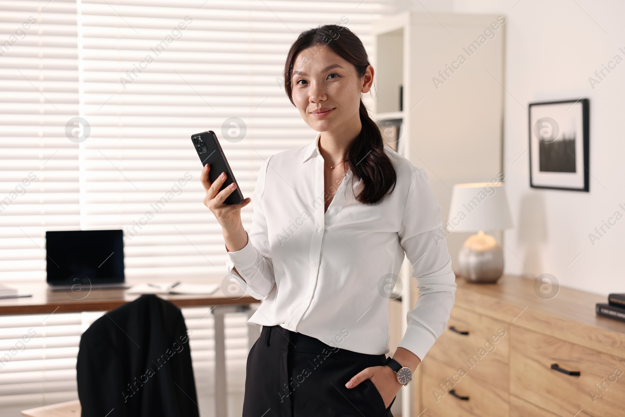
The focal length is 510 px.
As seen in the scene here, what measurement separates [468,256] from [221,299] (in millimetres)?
1242

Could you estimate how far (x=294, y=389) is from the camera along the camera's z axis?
45.3 inches

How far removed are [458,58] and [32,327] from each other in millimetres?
2871

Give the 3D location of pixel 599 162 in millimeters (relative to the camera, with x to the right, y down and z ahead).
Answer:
(1248, -201, 2230)

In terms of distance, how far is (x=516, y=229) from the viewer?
9.18ft

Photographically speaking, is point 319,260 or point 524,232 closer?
point 319,260

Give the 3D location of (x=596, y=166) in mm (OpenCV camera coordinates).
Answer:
(1245, -183, 2246)

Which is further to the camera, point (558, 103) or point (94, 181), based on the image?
point (94, 181)

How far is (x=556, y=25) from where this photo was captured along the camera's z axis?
247 cm

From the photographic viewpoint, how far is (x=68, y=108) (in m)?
3.05

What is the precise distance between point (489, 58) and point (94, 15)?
233 centimetres

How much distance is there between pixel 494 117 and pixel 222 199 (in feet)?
7.31

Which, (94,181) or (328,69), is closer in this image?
(328,69)

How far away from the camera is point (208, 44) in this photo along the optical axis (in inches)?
127

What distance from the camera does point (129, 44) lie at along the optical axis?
10.2 ft

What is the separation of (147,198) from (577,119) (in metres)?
2.39

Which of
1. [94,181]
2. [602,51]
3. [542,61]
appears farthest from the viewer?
[94,181]

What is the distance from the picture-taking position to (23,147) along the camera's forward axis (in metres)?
3.00

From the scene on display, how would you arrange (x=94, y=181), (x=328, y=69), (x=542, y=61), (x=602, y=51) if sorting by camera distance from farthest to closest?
(x=94, y=181) → (x=542, y=61) → (x=602, y=51) → (x=328, y=69)

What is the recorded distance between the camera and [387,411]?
48.8 inches

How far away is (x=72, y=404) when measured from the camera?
212cm

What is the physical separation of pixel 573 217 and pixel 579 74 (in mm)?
648

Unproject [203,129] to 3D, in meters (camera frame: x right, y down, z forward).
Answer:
(-0.69, -0.50, 3.23)
